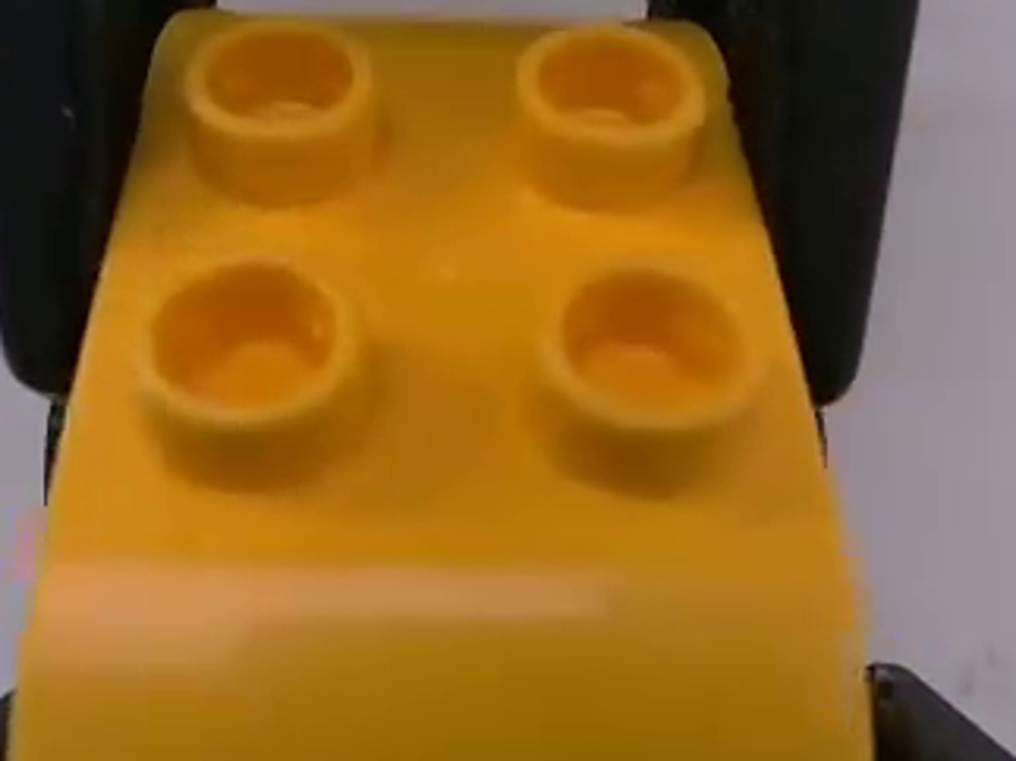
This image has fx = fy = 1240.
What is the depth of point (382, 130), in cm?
6.9
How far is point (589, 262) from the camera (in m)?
0.062
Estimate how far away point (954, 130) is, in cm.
15.9
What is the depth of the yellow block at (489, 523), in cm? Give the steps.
Real span ≈ 3.4 cm
Edges: (51, 523), (835, 523)
Apparent span = 835 − 51 = 784 px
Distance = focal length × real span / apparent span = 1240 × 3.4 / 784 = 5.4 cm
